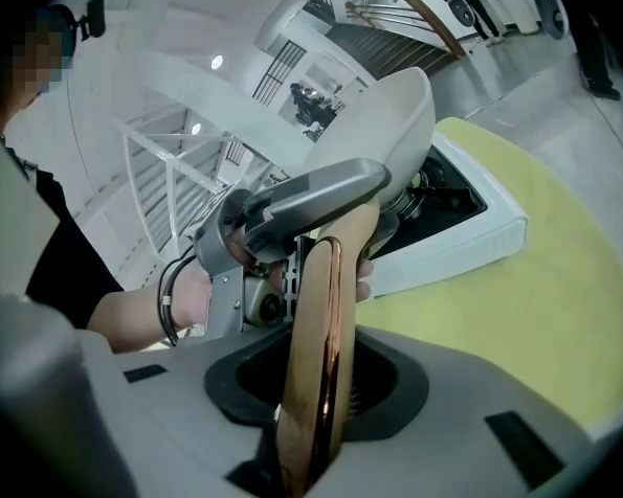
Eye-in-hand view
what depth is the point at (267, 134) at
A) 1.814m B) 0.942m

B

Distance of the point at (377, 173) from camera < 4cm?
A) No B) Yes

A

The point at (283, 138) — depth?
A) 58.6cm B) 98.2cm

B

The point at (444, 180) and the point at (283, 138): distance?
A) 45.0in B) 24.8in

A

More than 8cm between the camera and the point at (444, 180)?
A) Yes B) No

A

